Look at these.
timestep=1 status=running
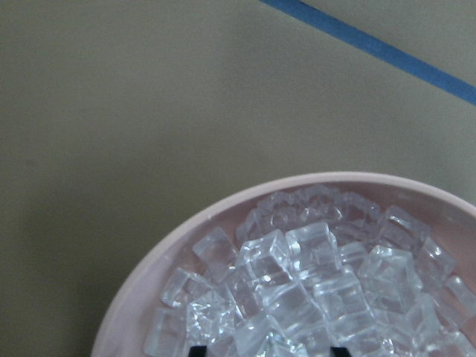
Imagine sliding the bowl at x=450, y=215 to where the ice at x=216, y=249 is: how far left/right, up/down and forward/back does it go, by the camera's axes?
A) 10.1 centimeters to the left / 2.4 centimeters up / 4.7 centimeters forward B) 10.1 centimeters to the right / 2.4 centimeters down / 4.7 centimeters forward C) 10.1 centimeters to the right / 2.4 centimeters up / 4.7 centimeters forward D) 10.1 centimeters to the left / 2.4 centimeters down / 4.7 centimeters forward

D

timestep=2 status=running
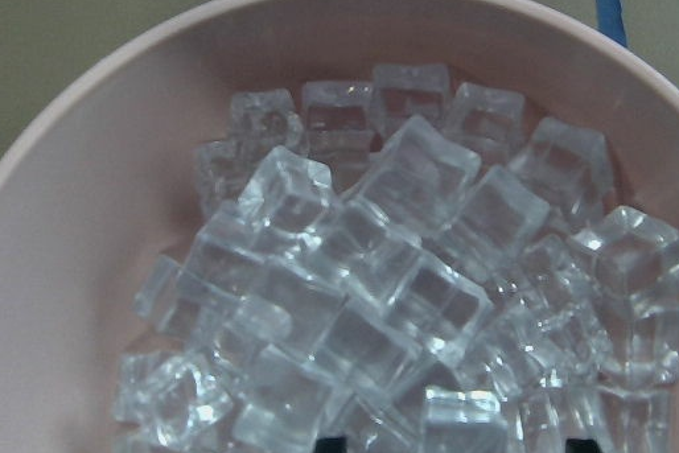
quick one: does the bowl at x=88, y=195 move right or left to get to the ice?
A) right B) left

A

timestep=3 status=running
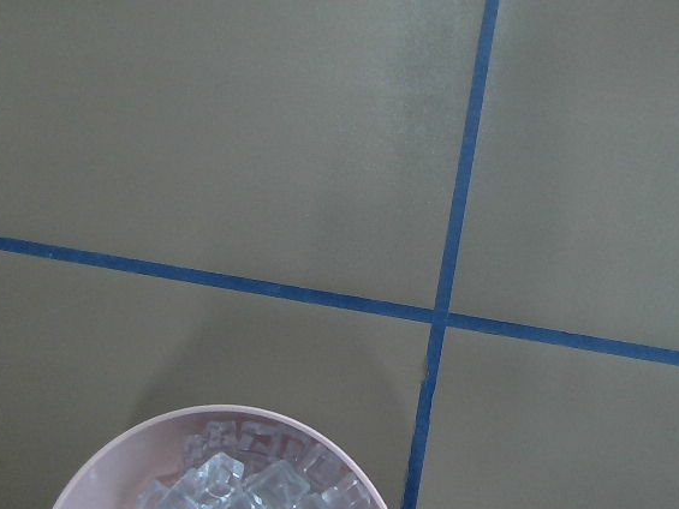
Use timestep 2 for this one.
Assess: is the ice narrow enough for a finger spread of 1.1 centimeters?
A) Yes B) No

B

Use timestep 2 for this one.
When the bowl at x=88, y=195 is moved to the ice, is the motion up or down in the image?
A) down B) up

B

